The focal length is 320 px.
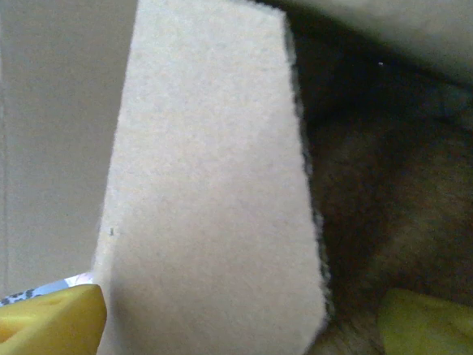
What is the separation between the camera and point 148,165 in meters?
0.075

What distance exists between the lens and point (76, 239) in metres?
0.222

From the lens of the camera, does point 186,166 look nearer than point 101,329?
Yes

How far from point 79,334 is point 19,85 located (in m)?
0.141

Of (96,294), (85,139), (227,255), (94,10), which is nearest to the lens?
(227,255)

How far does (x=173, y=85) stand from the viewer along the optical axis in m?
0.065

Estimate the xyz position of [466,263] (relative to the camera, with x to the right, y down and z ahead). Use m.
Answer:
(0.068, 0.025, 0.092)

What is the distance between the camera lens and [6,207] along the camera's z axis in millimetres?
181

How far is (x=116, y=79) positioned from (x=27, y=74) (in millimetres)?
49

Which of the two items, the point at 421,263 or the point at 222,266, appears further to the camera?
the point at 421,263

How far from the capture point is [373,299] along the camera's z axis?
0.317 ft

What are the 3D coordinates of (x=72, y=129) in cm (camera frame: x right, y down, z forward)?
(-9.9, -2.9, 19.1)

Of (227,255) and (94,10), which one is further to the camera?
(94,10)

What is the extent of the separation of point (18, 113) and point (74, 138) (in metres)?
0.033

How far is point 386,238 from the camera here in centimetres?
10.0

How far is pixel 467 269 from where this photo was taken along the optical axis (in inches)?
3.61

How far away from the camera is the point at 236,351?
61 millimetres

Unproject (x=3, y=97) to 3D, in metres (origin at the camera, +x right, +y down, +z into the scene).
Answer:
(-0.118, -0.041, 0.161)

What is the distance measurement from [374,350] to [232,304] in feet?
0.202

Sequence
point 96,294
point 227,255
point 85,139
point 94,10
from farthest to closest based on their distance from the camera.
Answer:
point 85,139, point 94,10, point 96,294, point 227,255

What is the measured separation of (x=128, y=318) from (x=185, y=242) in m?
0.040

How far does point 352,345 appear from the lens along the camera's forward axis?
3.81 inches

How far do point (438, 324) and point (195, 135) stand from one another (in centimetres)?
6.6
